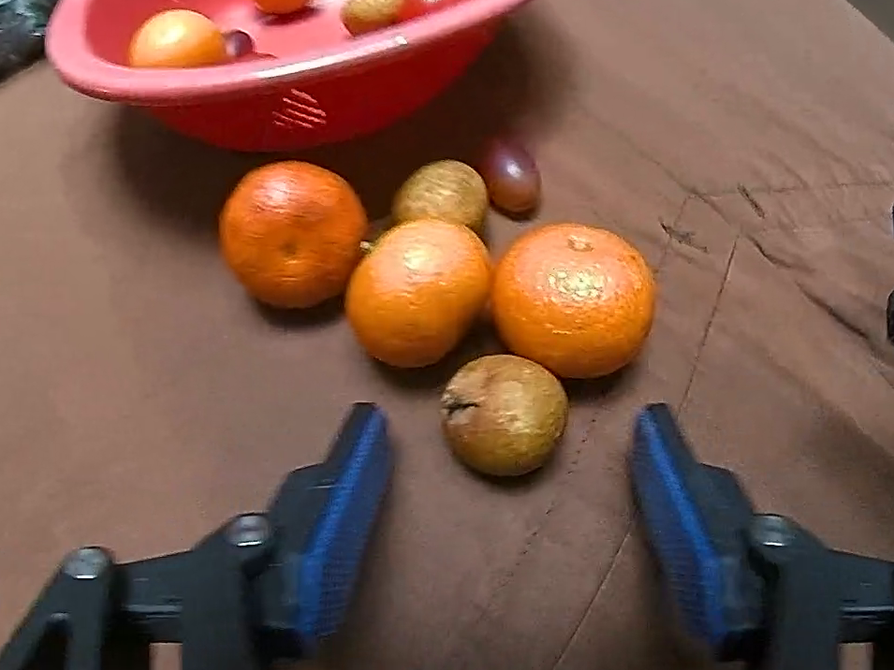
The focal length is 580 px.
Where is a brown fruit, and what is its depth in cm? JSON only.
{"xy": [504, 404], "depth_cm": 11.5}
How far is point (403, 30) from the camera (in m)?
0.13
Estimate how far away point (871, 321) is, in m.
0.16
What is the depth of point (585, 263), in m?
0.13
